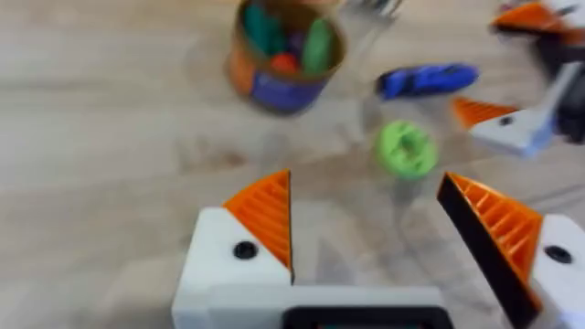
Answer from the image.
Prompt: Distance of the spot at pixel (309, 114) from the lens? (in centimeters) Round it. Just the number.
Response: 47

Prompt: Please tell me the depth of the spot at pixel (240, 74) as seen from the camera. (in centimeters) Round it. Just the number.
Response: 41

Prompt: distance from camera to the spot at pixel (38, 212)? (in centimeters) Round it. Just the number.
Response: 31

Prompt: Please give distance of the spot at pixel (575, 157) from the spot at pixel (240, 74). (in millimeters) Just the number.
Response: 646

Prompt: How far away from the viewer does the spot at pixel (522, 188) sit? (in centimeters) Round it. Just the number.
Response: 54

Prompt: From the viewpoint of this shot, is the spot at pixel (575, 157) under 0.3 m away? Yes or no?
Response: no

